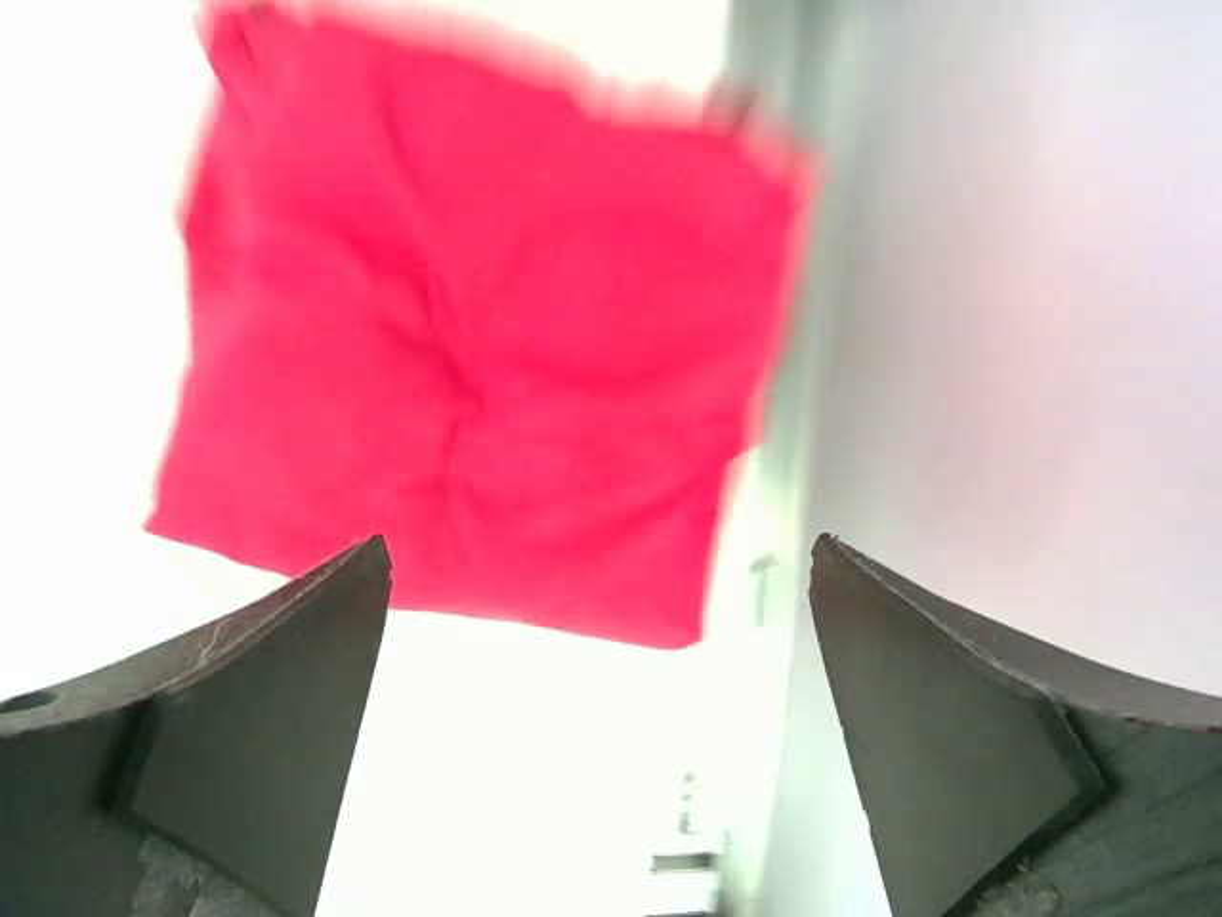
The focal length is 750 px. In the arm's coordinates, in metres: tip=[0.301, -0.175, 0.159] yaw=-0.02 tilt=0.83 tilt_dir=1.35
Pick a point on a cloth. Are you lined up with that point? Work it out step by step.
Cloth: pixel (489, 291)
Spot straight below the gripper: (527, 497)
Gap right in the picture ≈ -0.013 m
Gap up in the picture ≈ 0.072 m
Picture right, in the arm's axes = (cos(yaw), sin(yaw)) = (cos(-0.02), sin(-0.02)) = (1.000, -0.020)
Picture up, in the arm's axes = (-sin(yaw), cos(yaw)) = (0.020, 1.000)
Move = gap right × picture right + gap up × picture up = -0.013 × (1.000, -0.020) + 0.072 × (0.020, 1.000) = (-0.012, 0.072) m
Goal = tip + move = (0.301, -0.175) + (-0.012, 0.072) = (0.289, -0.103) m
Length of the move = √((-0.012)² + 0.072²) = 0.073 m
Lined up (within 0.02 m)? 0.073 ≥ 0.02, so no
